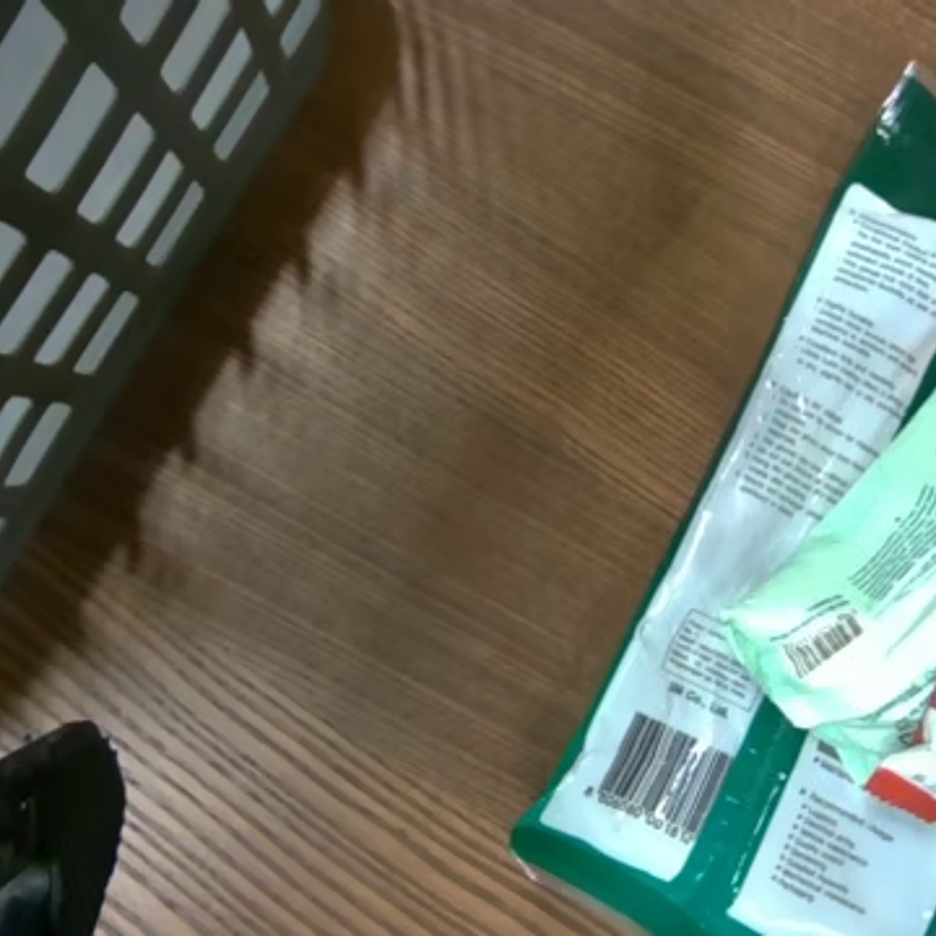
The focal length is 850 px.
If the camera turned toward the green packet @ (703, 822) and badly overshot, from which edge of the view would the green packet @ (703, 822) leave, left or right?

left

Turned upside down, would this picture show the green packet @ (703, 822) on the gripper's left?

yes

